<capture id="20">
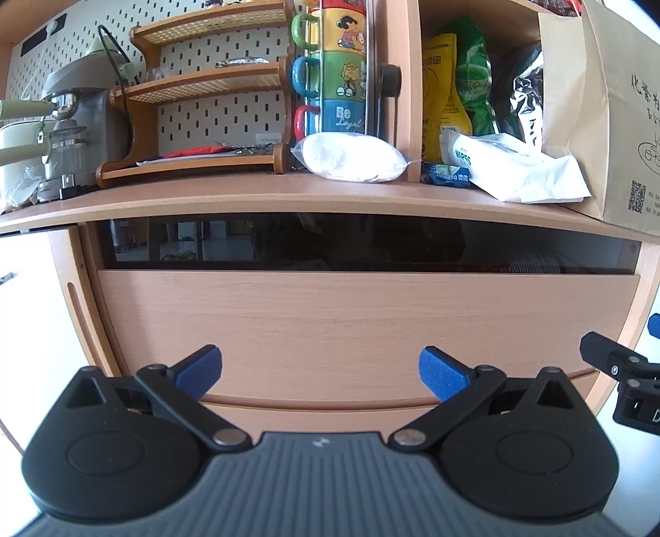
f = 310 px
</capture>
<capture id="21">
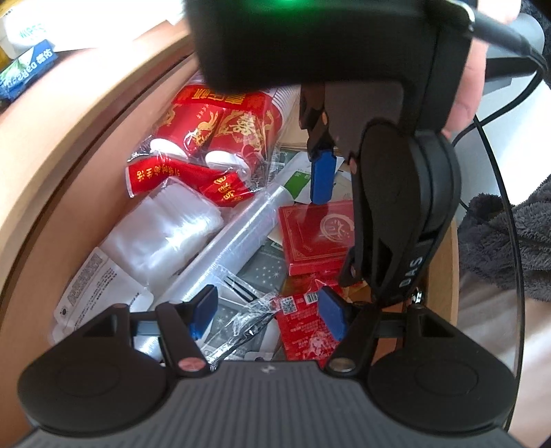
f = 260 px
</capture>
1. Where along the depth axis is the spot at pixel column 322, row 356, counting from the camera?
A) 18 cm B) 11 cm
A
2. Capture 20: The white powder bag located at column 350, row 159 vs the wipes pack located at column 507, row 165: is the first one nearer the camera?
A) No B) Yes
A
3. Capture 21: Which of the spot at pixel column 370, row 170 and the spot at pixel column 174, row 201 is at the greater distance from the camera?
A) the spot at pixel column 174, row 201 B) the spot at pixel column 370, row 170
A
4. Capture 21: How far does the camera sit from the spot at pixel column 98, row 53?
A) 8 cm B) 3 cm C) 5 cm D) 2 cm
A
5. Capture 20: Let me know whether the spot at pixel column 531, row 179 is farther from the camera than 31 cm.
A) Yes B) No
B
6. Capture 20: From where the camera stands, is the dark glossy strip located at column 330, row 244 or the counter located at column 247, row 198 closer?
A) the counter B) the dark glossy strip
A
